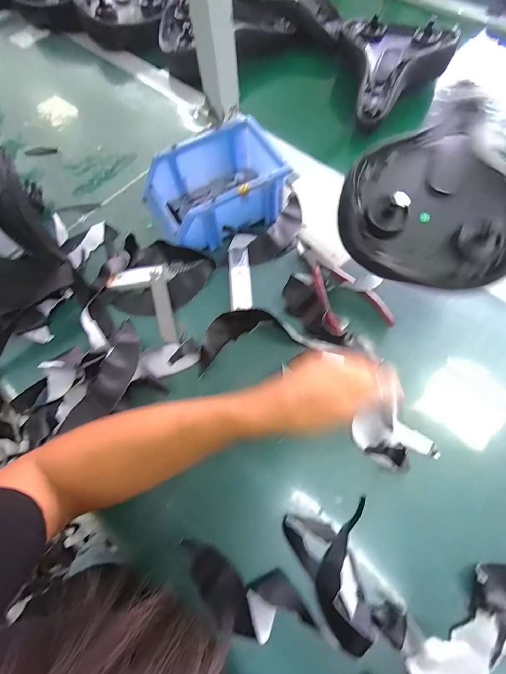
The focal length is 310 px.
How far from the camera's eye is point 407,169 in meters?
0.329

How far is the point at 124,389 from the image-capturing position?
1.107 ft

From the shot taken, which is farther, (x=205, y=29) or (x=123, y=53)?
(x=123, y=53)

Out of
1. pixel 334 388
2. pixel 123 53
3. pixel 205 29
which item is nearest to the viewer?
pixel 334 388

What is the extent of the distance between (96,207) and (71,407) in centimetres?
31.2

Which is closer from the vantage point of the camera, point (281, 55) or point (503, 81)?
point (281, 55)

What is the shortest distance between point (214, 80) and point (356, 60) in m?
0.284

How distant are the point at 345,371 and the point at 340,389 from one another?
17 mm

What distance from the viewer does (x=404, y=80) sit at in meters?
0.496

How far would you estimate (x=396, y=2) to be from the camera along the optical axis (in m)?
0.718

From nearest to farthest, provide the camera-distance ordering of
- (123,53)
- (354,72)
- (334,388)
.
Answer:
1. (334,388)
2. (354,72)
3. (123,53)

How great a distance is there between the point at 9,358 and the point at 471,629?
1.827ft

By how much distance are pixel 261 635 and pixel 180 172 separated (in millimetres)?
526

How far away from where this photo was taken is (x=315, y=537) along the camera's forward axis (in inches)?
11.61

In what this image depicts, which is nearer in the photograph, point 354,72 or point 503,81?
point 354,72

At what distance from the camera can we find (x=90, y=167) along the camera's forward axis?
525 mm

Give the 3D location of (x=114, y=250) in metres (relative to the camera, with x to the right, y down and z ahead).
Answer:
(-0.197, -0.123, 0.439)

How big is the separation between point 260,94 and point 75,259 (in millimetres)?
556

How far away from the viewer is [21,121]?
0.650m

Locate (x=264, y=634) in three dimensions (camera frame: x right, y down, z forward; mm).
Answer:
(10, 259, 269)

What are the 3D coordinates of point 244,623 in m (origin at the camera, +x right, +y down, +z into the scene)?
(-0.007, 0.249, 0.269)

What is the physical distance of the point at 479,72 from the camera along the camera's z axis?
93.0cm

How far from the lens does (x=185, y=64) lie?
64.6 centimetres
